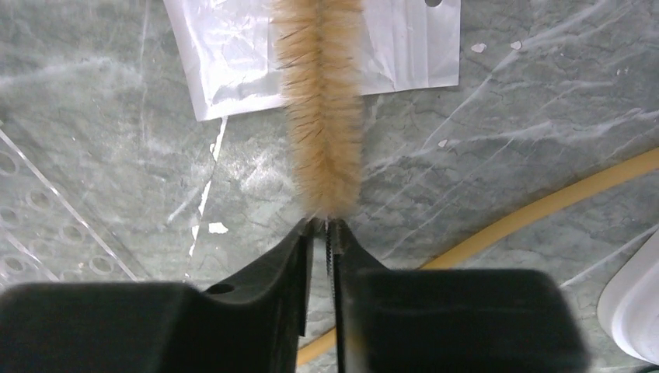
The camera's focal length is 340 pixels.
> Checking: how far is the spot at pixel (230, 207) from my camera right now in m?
Depth: 0.149m.
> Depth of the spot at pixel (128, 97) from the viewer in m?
It's about 0.131m away.
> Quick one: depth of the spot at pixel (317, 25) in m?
Roughly 0.117m from the viewpoint.
